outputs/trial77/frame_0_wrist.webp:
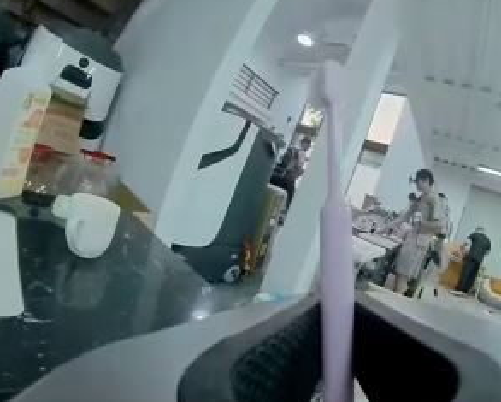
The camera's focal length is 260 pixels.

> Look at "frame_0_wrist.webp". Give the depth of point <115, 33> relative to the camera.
Approximately 195 centimetres.
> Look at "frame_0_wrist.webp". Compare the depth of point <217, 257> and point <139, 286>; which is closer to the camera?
Point <139, 286>.
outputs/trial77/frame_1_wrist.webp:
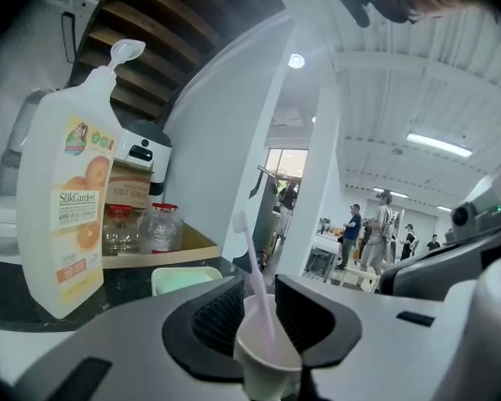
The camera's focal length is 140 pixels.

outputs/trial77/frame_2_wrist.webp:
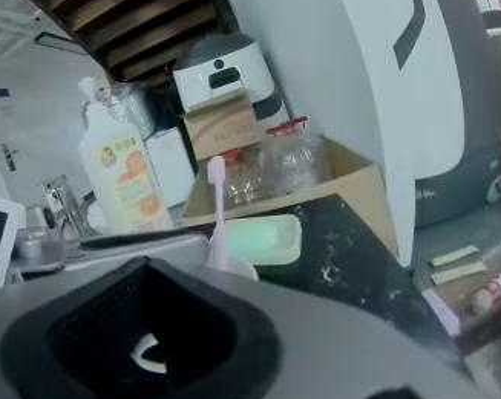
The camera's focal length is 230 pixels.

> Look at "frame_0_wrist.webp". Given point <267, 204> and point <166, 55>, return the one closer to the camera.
Point <166, 55>.
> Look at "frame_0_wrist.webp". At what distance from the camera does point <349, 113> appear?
Approximately 145 centimetres.
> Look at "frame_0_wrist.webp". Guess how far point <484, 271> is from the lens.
Approximately 342 centimetres.
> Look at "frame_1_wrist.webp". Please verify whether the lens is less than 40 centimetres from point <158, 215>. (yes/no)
No.
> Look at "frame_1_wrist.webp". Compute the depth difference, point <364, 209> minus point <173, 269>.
Approximately 352 centimetres.
